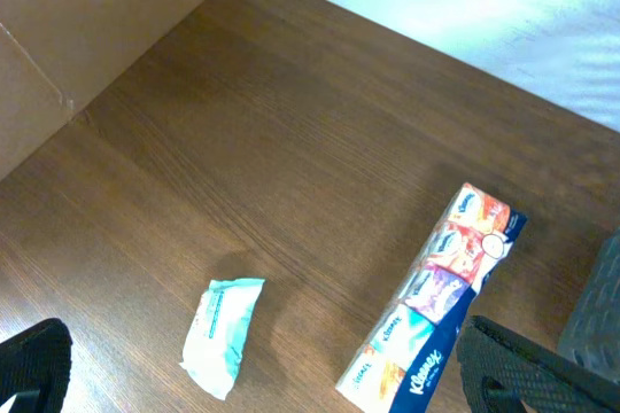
Along the approach vector, what's the offset from the TCP to the small white-and-teal wipes pack at pixel <217, 333>? No need to be exact. Approx. 22 centimeters.
Find the depth of the long Kleenex tissue pack at pixel <388, 382>. No need to be exact. That's 35 centimeters.
Would the gripper have to move left or right to meet the small white-and-teal wipes pack at pixel <217, 333>? It's left for the small white-and-teal wipes pack at pixel <217, 333>.
I need to point straight at the long Kleenex tissue pack at pixel <388, 382>. How much left/right, how much up/down? No need to be exact. 10 centimeters to the right and 23 centimeters down to line up with the long Kleenex tissue pack at pixel <388, 382>.
